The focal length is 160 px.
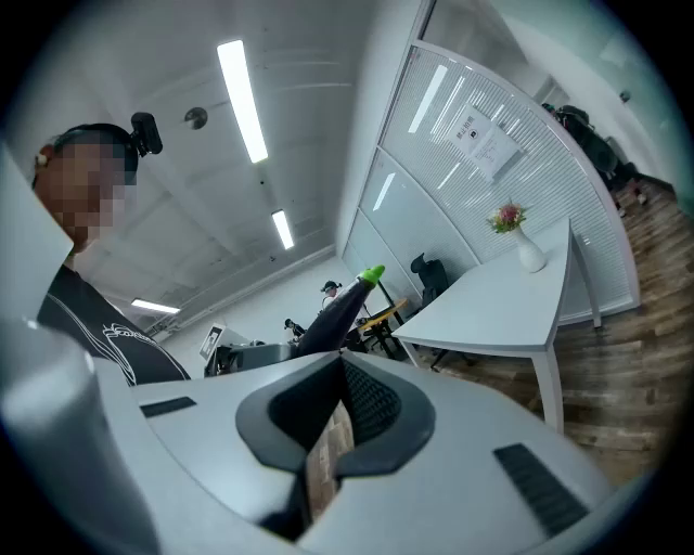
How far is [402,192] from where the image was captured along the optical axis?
1743mm

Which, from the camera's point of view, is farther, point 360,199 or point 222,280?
point 222,280

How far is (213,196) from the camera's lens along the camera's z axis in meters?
2.371

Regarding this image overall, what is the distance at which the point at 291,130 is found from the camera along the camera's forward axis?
211.4 cm

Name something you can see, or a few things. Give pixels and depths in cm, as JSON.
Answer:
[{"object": "eggplant", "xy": [337, 307], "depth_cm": 17.2}]

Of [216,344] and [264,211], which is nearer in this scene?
[216,344]

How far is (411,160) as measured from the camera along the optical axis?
140.5 centimetres

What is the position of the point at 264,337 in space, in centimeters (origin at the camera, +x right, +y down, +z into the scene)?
(-213.1, 167.2, 385.6)

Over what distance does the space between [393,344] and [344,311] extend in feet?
10.087

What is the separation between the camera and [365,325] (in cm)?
235.2

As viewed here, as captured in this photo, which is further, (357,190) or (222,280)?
(222,280)

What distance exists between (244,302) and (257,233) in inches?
78.52

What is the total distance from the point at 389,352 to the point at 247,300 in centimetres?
395.5

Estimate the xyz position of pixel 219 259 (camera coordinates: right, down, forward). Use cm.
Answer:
(-339.8, -37.6, 377.3)

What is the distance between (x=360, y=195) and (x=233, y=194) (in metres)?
2.398

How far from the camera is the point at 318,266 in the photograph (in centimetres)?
485.9

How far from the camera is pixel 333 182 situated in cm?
302.3

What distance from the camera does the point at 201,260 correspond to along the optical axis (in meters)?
3.405
